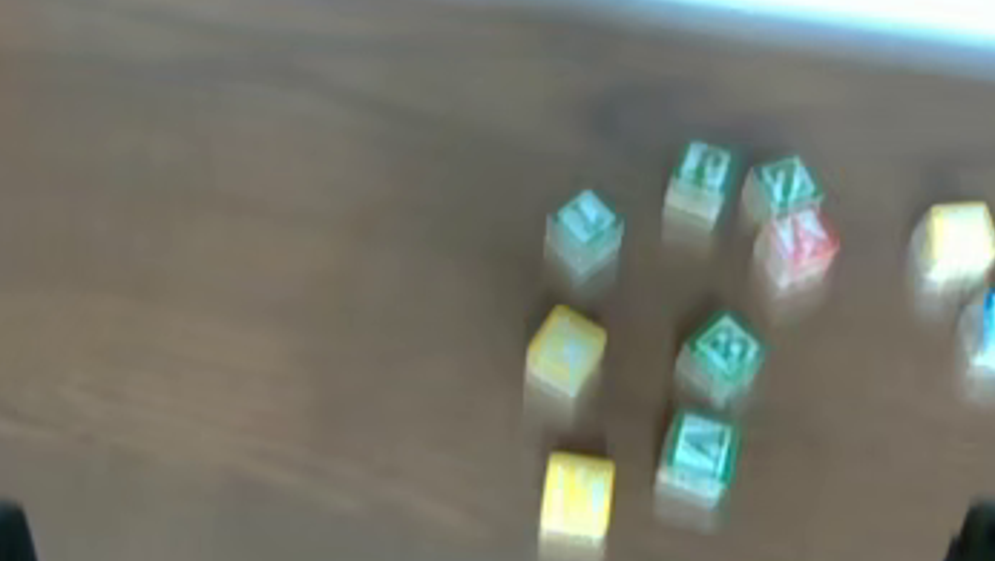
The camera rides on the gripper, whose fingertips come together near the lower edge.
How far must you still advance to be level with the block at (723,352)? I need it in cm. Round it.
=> Roughly 31 cm.
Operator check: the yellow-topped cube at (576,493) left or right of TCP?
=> Right.
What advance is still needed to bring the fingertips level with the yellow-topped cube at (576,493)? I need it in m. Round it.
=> It's 0.26 m.
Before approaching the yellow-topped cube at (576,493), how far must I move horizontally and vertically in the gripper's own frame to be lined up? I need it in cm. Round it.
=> It's 4 cm right and 23 cm down in the gripper's frame.
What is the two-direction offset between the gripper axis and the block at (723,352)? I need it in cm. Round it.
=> To center the block at (723,352) on the tool axis, the gripper moves 12 cm right and 18 cm down.
